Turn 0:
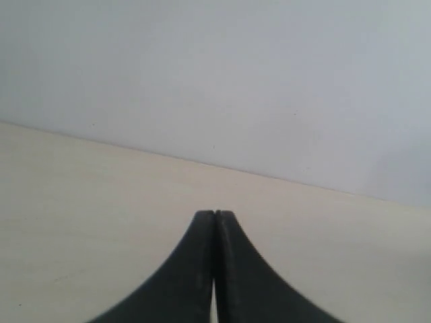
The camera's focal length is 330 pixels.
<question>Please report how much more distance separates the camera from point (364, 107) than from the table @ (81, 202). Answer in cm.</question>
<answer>27.3 cm.</answer>
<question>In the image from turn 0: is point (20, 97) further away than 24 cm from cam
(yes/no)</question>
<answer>Yes.</answer>
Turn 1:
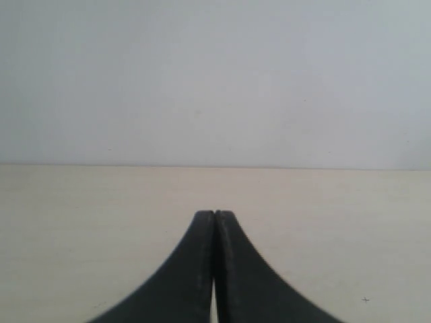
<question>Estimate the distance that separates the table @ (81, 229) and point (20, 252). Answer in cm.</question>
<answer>8.1 cm.</answer>
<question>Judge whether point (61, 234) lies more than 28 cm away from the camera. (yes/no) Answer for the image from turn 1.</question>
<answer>Yes.</answer>
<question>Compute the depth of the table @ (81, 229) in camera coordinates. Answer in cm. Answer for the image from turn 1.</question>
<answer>48.0 cm.</answer>
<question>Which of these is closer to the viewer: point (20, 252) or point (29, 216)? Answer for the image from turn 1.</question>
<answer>Point (20, 252).</answer>
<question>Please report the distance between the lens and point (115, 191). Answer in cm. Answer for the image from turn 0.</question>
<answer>53.6 cm.</answer>
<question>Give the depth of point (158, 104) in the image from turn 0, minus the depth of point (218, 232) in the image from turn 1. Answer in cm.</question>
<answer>55.5 cm.</answer>
